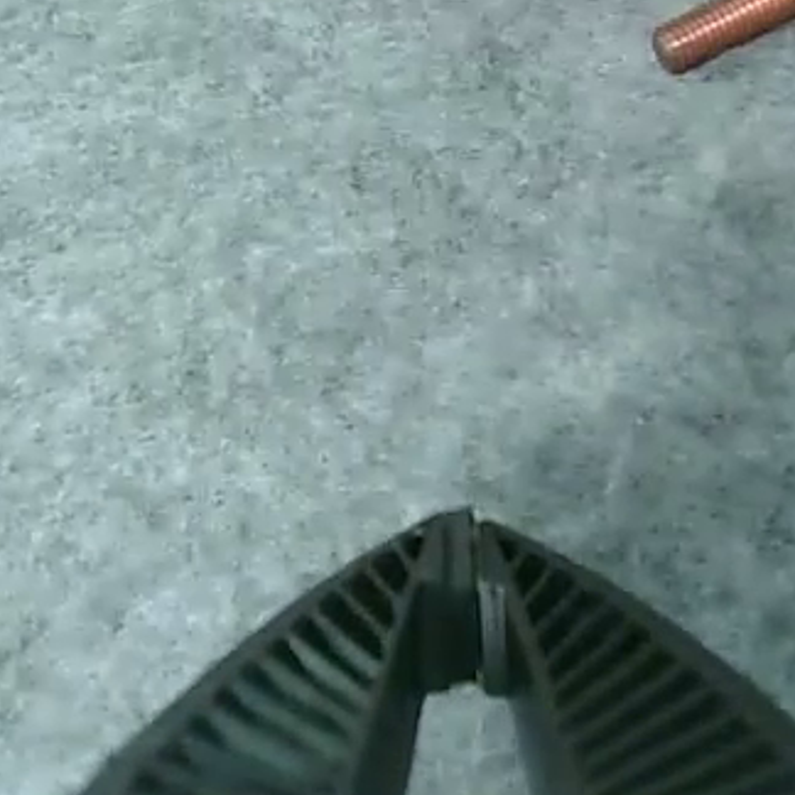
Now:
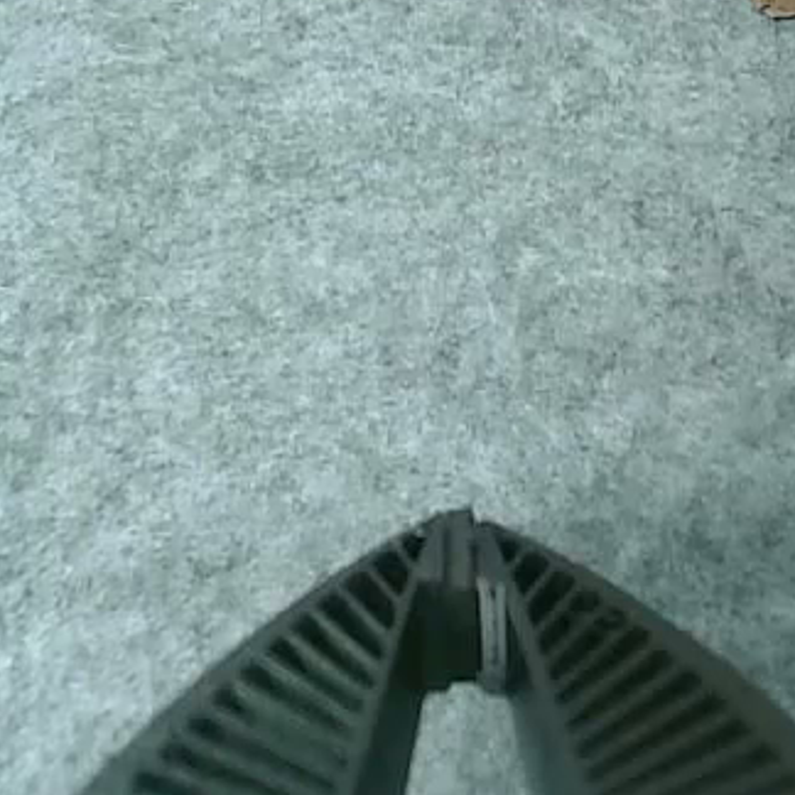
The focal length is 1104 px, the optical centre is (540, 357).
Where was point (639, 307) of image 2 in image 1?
[374, 272]
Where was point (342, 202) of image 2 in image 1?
[61, 251]
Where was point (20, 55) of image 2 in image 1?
out of view
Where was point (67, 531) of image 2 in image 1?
out of view
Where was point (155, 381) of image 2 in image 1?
out of view
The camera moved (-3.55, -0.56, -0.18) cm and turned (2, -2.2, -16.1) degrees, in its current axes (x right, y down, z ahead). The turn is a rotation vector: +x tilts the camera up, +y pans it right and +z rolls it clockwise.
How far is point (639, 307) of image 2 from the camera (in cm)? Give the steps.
Same point in image 1: (374, 272)
Lens distortion: small
Without the rotation = (374, 272) rotated by (-2, 2.2, 16.1) degrees = (441, 274)
Parallax in x = 441 - 639 = -198 px
Pixels from centre = 441 - 540 = -99 px
Depth = (focal length × move right - pixels from centre × move ahead) / parallax = (1104 × (-3.55) - (-99) × (-0.18)) / (-198) = (-3919.2 - 17.82) / (-198) = -3937.02 / (-198) = 19.9 cm
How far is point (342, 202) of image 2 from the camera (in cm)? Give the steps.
Same point in image 1: (61, 251)
Lens distortion: small
Without the rotation = (61, 251) rotated by (-2, 2.2, 16.1) degrees = (154, 170)
Parallax in x = 154 - 342 = -188 px
Pixels from centre = 154 - 540 = -386 px
Depth = (focal length × move right - pixels from centre × move ahead) / parallax = (1104 × (-3.55) - (-386) × (-0.18)) / (-188) = (-3919.2 - 69.48) / (-188) = -3988.68 / (-188) = 21.2 cm
